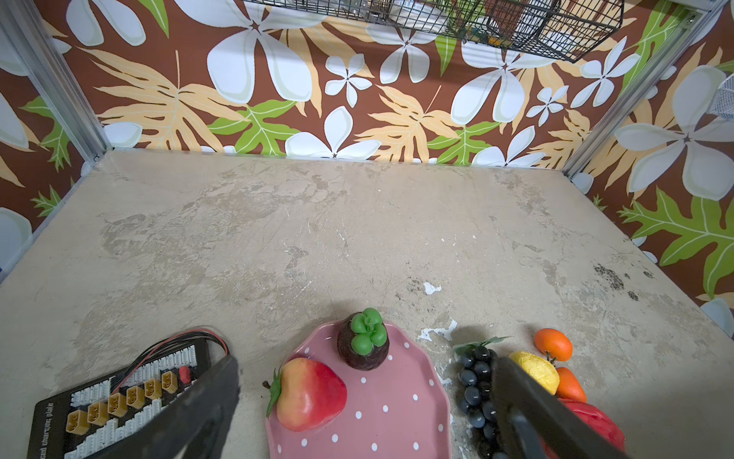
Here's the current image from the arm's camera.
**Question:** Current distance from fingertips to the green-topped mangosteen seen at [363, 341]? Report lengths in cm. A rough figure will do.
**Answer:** 19

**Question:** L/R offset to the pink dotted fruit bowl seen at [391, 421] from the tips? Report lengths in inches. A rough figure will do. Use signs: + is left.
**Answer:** -1

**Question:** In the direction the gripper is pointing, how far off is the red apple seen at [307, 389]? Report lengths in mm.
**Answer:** 91

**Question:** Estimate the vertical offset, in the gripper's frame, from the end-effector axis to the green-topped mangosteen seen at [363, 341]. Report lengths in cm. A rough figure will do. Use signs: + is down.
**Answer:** 14

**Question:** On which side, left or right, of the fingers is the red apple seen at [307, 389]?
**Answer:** left

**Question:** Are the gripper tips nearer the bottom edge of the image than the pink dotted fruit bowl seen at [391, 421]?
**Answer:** no

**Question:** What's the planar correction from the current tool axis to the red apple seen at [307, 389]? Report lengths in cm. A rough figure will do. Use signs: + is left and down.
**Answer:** 6, 15

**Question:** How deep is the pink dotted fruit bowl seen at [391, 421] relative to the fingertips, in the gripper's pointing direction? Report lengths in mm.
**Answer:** 100

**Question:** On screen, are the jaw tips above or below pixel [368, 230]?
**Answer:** below

